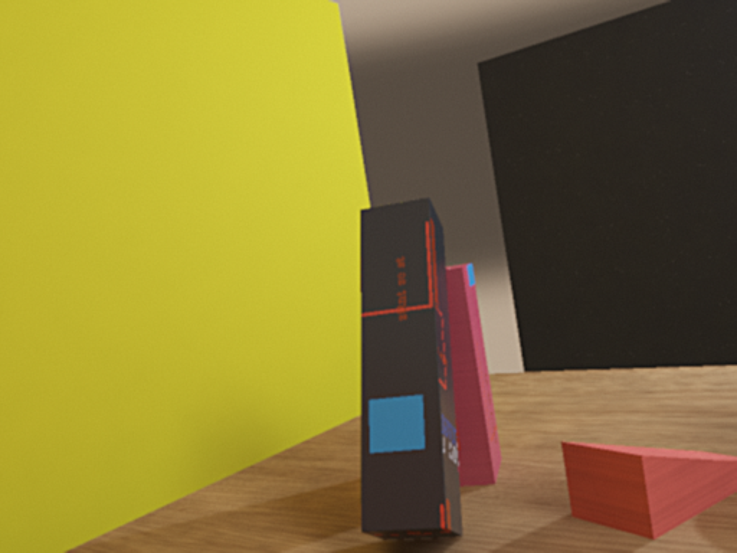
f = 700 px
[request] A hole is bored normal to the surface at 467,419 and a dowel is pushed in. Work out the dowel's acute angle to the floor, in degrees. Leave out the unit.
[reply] 0
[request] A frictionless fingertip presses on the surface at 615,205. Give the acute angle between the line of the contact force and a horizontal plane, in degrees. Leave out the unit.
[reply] 0
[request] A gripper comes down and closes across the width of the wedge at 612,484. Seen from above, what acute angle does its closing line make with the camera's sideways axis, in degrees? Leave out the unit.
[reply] 57
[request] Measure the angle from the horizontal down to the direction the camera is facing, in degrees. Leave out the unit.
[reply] 2
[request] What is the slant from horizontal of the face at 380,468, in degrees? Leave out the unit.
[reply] 61
